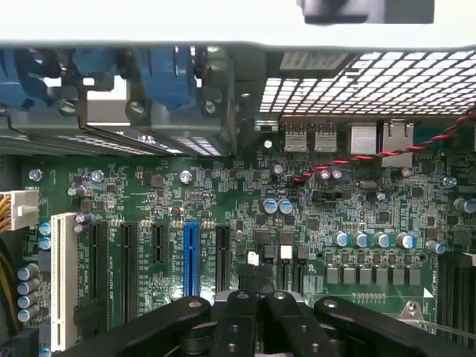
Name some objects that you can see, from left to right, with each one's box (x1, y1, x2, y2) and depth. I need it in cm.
- cylindrical capacitor: [17, 263, 39, 281]; 19.1 cm
- cylindrical capacitor: [17, 278, 39, 295]; 18.9 cm
- cylindrical capacitor: [17, 291, 41, 309]; 18.9 cm
- cylindrical capacitor: [17, 304, 39, 323]; 18.9 cm
- cylindrical capacitor: [38, 236, 51, 250]; 18.7 cm
- cylindrical capacitor: [39, 222, 51, 236]; 18.7 cm
- white expansion slot: [51, 213, 78, 351]; 18.2 cm
- cylindrical capacitor: [67, 185, 86, 197]; 18.5 cm
- cylindrical capacitor: [75, 212, 94, 224]; 18.3 cm
- black expansion slot: [120, 222, 138, 323]; 18.6 cm
- blue expansion slot: [183, 222, 200, 296]; 18.7 cm
- black expansion slot: [216, 224, 231, 292]; 18.6 cm
- cylindrical capacitor: [263, 199, 277, 214]; 18.4 cm
- cylindrical capacitor: [277, 199, 293, 215]; 18.3 cm
- cylindrical capacitor: [332, 231, 350, 247]; 18.3 cm
- cylindrical capacitor: [352, 231, 367, 248]; 18.3 cm
- cylindrical capacitor: [373, 232, 390, 248]; 18.2 cm
- cylindrical capacitor: [396, 232, 414, 249]; 18.2 cm
- cylindrical capacitor: [425, 240, 447, 254]; 18.2 cm
- cylindrical capacitor: [454, 198, 476, 214]; 18.3 cm

